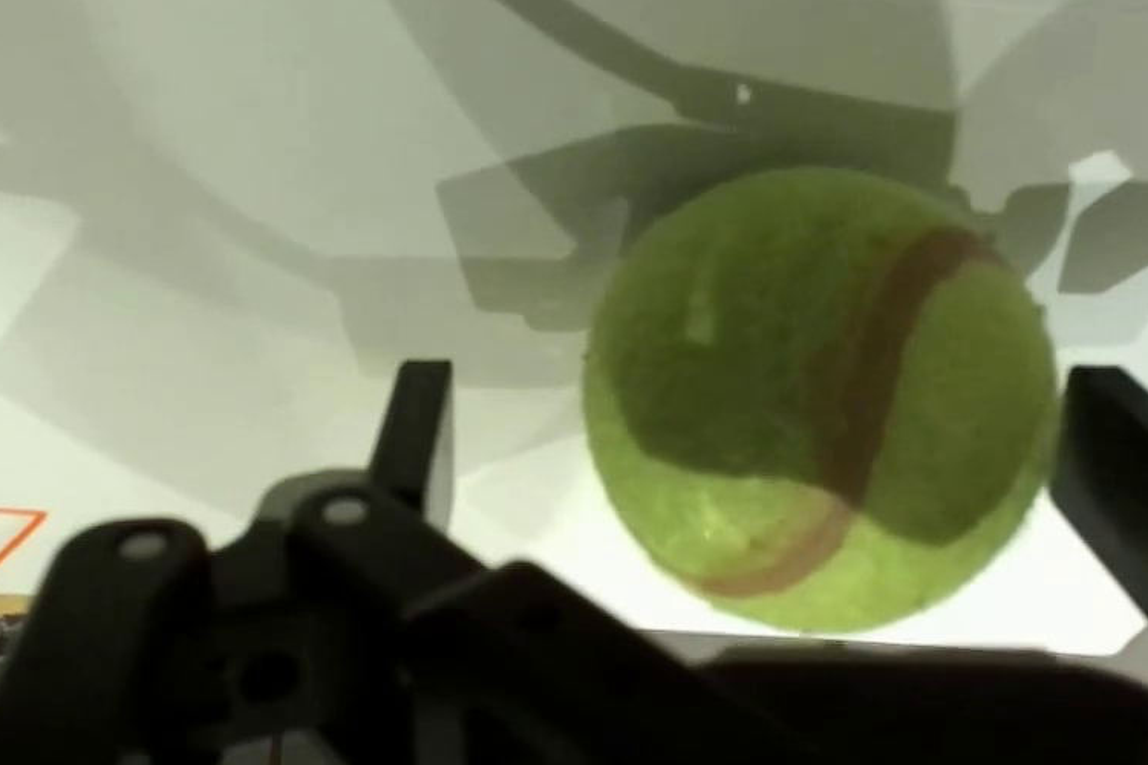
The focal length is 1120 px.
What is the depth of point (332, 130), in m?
0.16
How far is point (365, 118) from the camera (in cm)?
16.1
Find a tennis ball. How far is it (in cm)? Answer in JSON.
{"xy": [825, 380], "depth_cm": 13.7}
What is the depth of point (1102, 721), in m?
0.09
